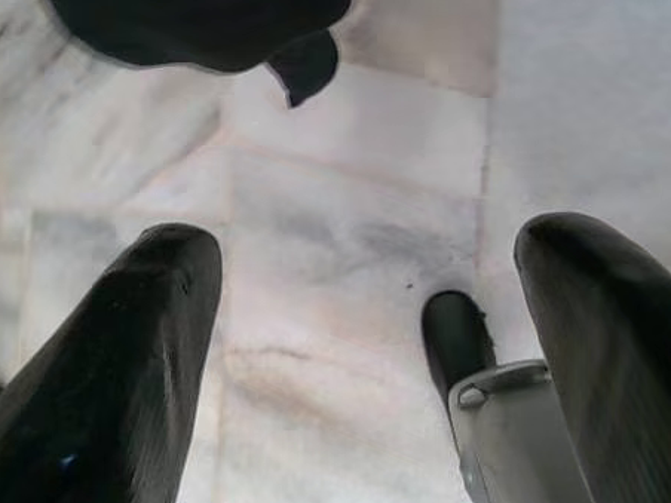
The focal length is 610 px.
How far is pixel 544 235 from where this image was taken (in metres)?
0.10

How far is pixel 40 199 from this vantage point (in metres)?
0.76

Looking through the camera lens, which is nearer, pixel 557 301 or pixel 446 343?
pixel 557 301

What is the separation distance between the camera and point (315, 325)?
2.248ft

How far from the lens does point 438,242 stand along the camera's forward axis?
659 mm

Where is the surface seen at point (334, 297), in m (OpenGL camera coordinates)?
(-0.001, -0.051, -0.680)

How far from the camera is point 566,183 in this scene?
63.7 cm

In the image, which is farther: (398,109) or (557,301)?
(398,109)

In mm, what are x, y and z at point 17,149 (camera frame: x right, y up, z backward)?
(-408, 132, -767)

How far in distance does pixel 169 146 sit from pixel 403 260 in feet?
1.01

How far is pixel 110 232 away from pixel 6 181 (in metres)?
0.17

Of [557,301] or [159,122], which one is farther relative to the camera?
[159,122]

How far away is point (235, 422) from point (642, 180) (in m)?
0.52

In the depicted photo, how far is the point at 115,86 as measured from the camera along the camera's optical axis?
731 mm

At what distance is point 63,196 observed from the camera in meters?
0.75

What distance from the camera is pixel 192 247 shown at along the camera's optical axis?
9.1 cm

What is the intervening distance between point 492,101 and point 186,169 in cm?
35.8

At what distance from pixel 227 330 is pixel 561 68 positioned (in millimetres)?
469

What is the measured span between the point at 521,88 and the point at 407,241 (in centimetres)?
20.6

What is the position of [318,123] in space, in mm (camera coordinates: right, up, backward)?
(-19, 145, -681)

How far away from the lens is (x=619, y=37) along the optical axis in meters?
0.63
